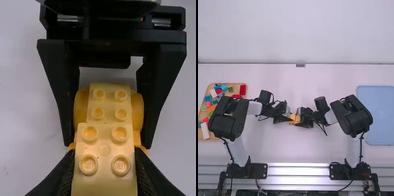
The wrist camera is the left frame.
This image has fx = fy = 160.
the pale yellow brick near (105, 179) range from camera (millimetres): 77
